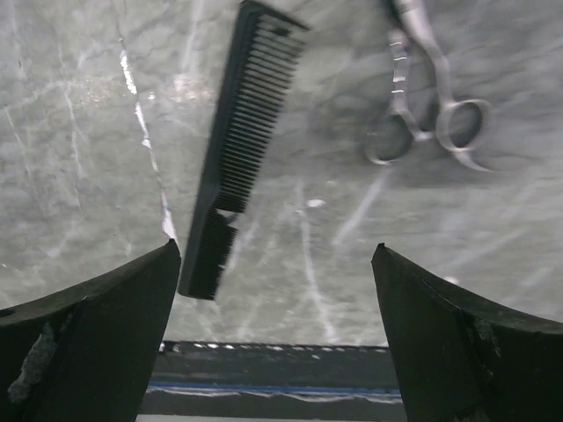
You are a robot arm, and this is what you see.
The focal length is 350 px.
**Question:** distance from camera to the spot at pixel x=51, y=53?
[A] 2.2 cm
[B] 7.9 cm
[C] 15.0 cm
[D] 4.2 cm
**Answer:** C

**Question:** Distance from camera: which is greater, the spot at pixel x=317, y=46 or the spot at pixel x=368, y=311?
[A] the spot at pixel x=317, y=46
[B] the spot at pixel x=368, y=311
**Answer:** B

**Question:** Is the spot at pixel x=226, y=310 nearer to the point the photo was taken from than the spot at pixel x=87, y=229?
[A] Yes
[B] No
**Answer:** B

